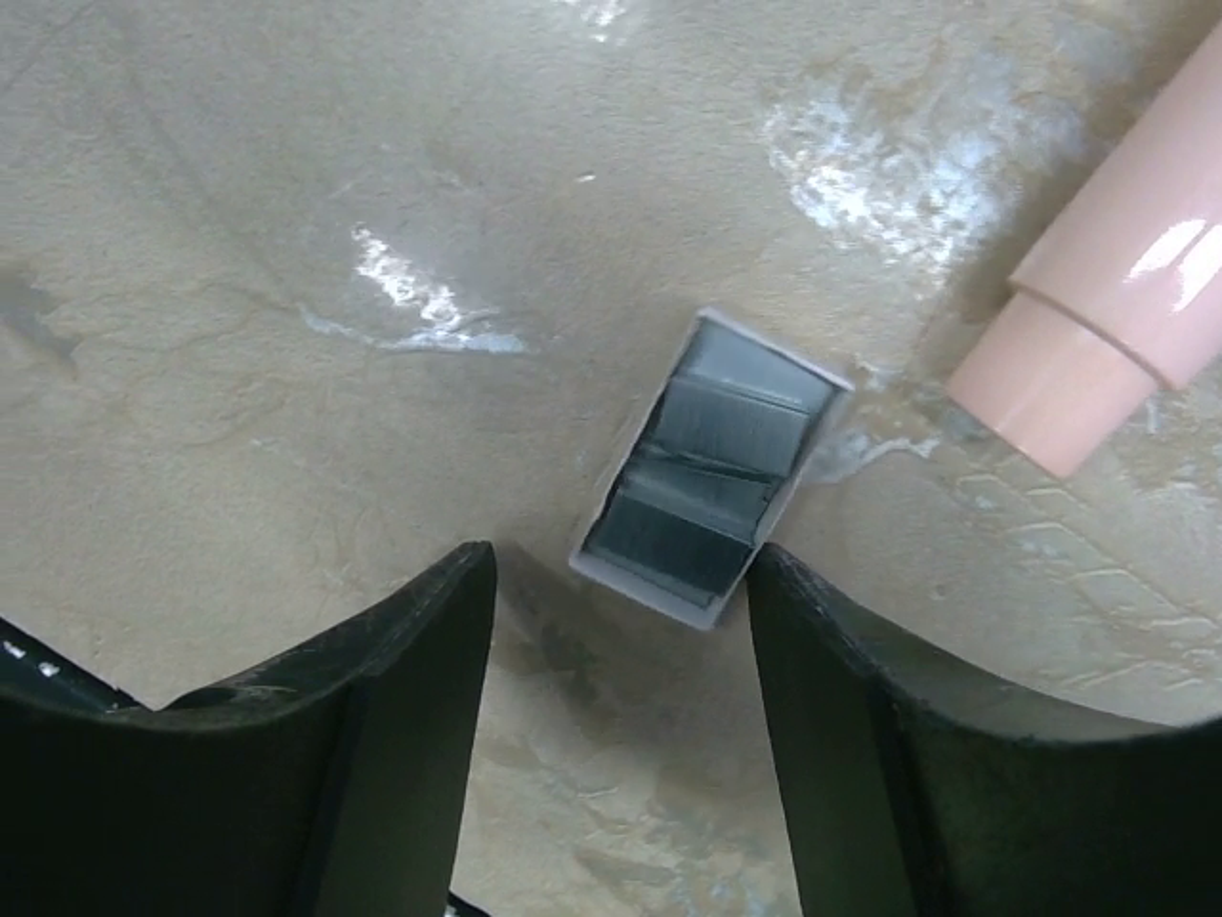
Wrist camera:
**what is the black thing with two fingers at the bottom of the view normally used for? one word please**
gripping

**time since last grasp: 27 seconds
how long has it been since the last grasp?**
27 seconds

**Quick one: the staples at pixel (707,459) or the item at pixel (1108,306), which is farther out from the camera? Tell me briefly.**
The more distant is the staples.

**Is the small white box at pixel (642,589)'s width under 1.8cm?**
no

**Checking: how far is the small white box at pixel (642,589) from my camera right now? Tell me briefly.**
Looks like 15.5cm.

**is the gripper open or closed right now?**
it's open, with a clear gap between the two fingers.

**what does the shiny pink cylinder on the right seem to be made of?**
smooth glossy plastic

